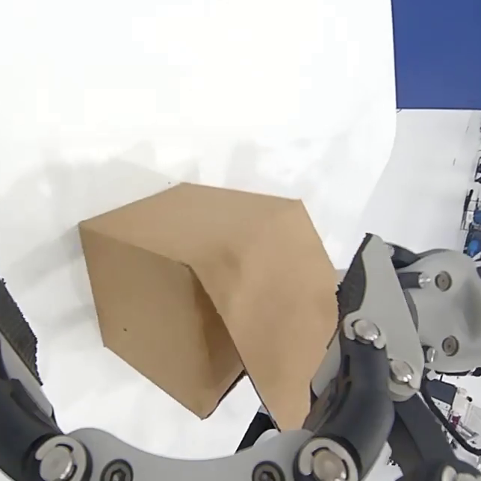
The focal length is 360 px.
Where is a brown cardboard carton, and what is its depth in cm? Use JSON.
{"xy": [212, 284], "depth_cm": 13.3}
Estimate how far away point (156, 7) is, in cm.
18.6
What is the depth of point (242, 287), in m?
0.141
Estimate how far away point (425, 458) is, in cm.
6.9
